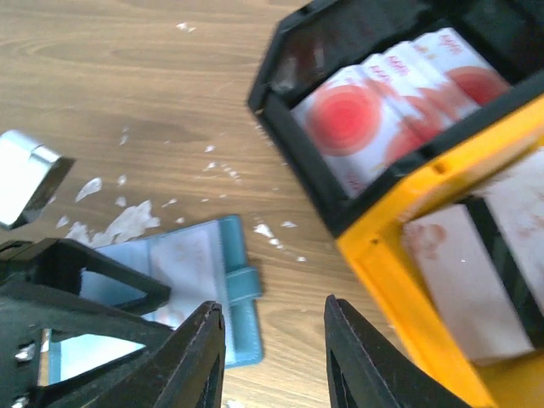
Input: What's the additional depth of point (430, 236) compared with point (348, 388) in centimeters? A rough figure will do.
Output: roughly 13 centimetres
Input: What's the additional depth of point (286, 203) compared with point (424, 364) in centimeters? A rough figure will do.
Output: roughly 8 centimetres
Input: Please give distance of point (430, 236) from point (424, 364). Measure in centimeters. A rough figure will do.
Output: roughly 7 centimetres
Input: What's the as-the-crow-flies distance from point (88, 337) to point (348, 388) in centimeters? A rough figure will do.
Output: roughly 23 centimetres
